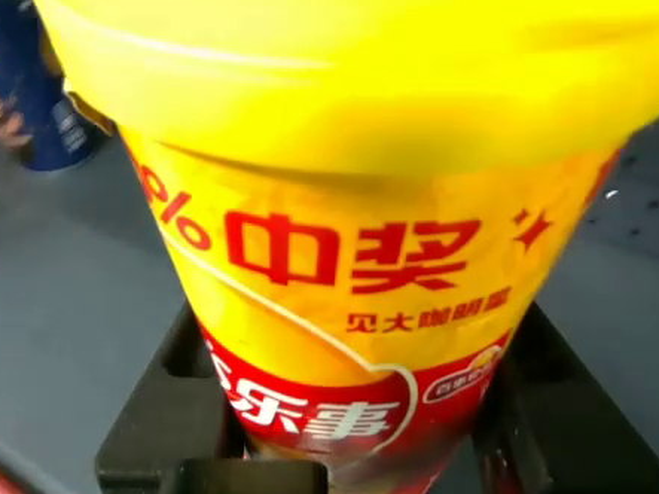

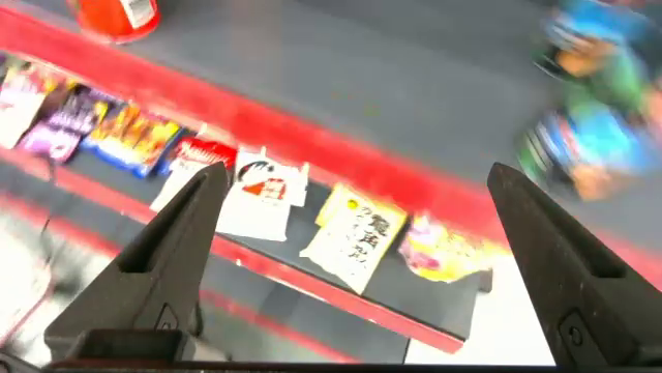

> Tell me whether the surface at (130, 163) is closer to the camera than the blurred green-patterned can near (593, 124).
No.
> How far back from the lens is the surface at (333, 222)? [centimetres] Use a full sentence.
The z-distance from the camera to the surface at (333, 222) is 65.3 centimeters.
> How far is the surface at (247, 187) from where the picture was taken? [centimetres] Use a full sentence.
The surface at (247, 187) has a depth from the camera of 65.9 centimeters.
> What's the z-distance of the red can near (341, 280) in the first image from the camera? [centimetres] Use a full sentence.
In camera coordinates, the red can near (341, 280) in the first image has a depth of 5.1 centimeters.
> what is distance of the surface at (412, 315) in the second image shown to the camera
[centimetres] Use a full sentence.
Along the camera's viewing axis, the surface at (412, 315) in the second image shown is 61.6 centimeters out.
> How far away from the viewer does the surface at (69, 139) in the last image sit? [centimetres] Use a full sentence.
The depth of the surface at (69, 139) in the last image is 70.2 centimeters.
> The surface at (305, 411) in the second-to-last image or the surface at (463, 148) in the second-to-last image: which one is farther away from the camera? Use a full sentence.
In terms of distance to the camera, between the surface at (305, 411) in the second-to-last image and the surface at (463, 148) in the second-to-last image the larger belongs to the surface at (305, 411) in the second-to-last image.
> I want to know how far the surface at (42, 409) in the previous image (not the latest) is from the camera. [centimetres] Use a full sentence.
The estimated depth of the surface at (42, 409) in the previous image (not the latest) from the camera is 24.8 centimeters.
